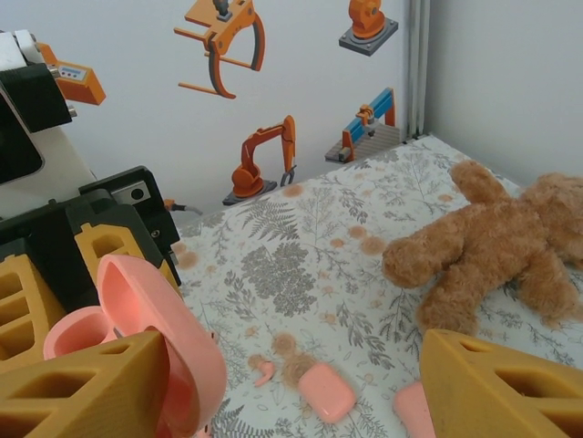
**If the teddy bear were pushed directly toward the centre of the photo, which way would it move in the image, right or left?**
left

**Cropping away the half of the image with the teddy bear, which half would be kept, left or right?**
left

